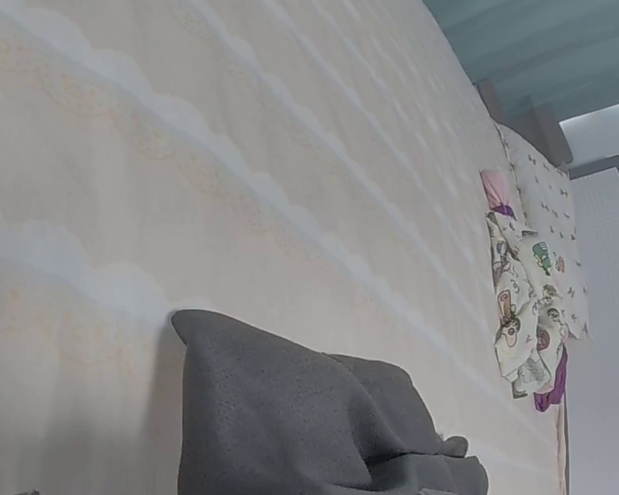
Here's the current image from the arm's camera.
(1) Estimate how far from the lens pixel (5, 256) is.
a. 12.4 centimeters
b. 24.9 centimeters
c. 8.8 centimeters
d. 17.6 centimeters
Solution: c
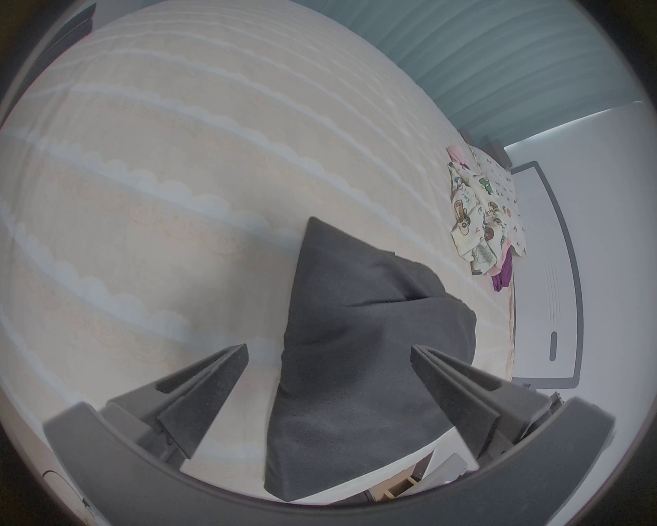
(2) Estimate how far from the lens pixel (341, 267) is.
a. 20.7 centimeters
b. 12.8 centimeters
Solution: b
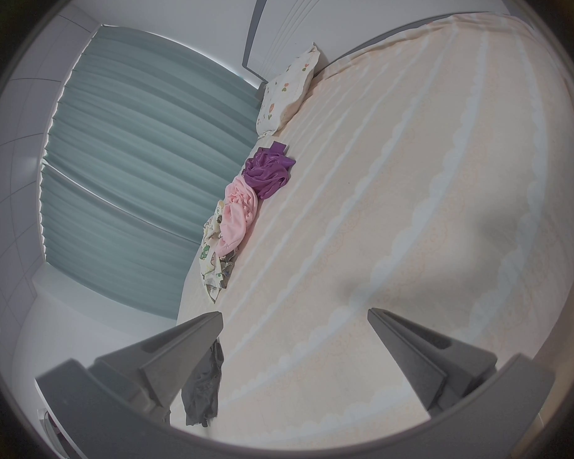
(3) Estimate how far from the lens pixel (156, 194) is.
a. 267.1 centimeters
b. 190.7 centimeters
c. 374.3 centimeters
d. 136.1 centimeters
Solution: d
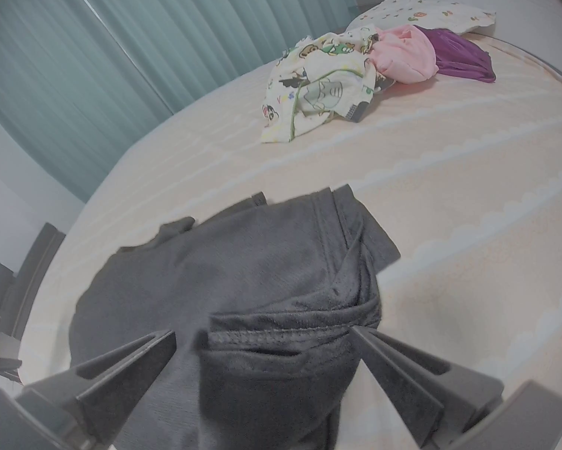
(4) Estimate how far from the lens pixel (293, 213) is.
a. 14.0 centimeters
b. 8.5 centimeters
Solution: a
